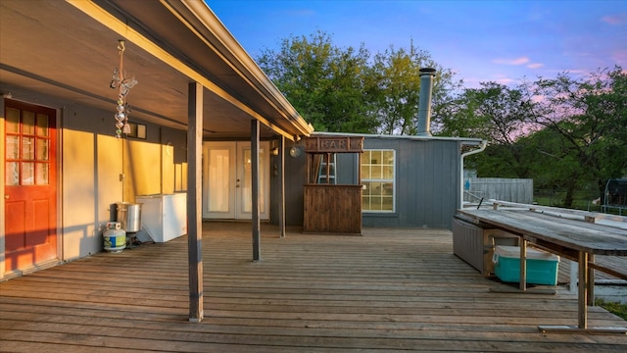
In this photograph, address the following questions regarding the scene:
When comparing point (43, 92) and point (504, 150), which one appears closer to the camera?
point (43, 92)

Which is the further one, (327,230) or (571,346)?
(327,230)

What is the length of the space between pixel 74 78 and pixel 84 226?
2340 mm

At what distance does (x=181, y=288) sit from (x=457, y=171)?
637 cm

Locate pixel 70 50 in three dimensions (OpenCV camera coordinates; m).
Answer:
(-1.72, -0.89, 2.30)

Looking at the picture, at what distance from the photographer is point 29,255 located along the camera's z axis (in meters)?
3.79

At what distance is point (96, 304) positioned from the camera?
9.43 feet

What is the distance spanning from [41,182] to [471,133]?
17.6m

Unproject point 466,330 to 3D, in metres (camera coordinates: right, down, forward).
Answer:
(1.15, 1.15, 2.43)

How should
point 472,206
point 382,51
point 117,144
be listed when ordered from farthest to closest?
point 382,51
point 472,206
point 117,144

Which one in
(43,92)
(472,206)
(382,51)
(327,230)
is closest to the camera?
(43,92)

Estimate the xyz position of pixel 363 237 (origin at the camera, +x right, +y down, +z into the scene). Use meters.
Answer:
(0.97, 1.18, 6.27)

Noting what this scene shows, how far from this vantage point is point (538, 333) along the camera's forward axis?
2400 mm

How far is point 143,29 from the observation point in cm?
183

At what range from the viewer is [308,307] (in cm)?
285

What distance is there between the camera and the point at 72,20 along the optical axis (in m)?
1.69

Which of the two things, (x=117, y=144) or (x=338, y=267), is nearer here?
(x=338, y=267)

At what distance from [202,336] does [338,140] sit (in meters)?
4.85

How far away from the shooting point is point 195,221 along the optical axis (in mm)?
2678

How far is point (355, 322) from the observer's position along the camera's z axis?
2568 millimetres

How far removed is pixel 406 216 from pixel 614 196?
10.9 metres

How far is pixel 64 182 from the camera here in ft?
13.9

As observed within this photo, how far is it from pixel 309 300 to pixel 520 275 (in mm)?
2212
